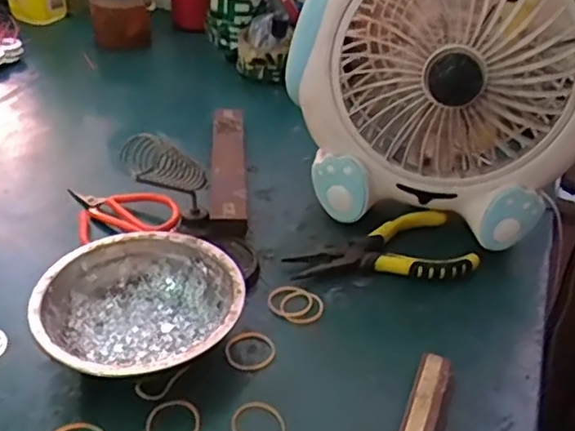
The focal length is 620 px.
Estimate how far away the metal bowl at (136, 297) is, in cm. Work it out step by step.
Opposite edges: (27, 312), (246, 291)
Real size ≈ 14.5 cm
Size in the image = √((246 - 27)² + (312 - 291)²) = 220 px
Distance from the camera = focal length × real size / size in the image = 620 × 14.5 / 220 = 40.9 cm
